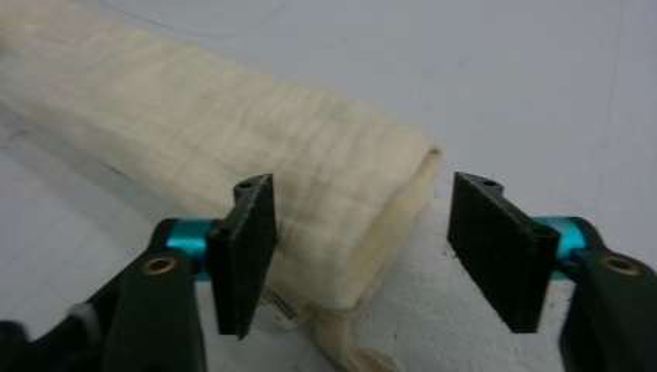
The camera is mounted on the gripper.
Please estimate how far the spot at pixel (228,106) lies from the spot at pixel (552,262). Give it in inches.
4.4 inches
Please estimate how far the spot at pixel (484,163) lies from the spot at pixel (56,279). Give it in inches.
7.1 inches
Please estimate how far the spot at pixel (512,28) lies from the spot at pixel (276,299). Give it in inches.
8.4 inches
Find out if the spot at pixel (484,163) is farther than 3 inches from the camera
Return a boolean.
true
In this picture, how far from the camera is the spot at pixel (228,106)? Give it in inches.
5.0 inches
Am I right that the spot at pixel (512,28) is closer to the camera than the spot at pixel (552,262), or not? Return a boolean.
false
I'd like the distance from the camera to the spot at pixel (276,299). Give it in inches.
4.6 inches
